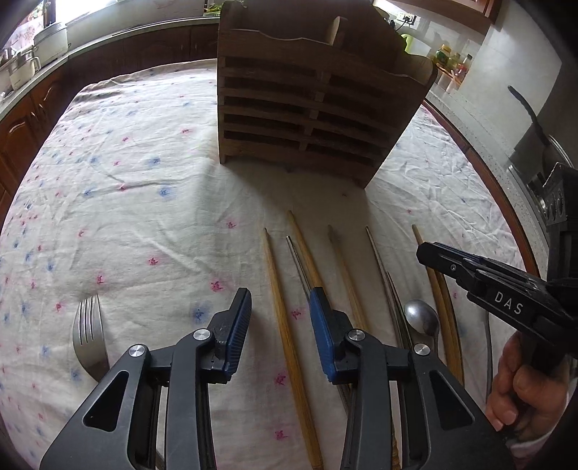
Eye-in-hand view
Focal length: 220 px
**Question:** Which of these two is further from the camera: the wooden holder at (311, 105), the spot at (146, 131)? Reply in plain English.
**Answer:** I'd go with the spot at (146, 131).

**Question:** What is the distance between the camera and the spot at (309, 341)? Reply in plain English.
**Answer:** Roughly 12.5 cm.

**Question:** Please tell me the depth of the cloth-covered counter at (137, 174) as seen from the camera. Reply in plain English.
**Answer:** It's roughly 16.2 cm from the lens.

**Question:** How far is the wooden chopstick at (285, 325) away from the cloth-covered counter at (137, 174)? Reply in plain English.
**Answer:** Looks like 17.2 cm.

**Question:** From the camera, how far is the spot at (358, 349)? Reply in plain English.
**Answer:** Maybe 7.2 cm.

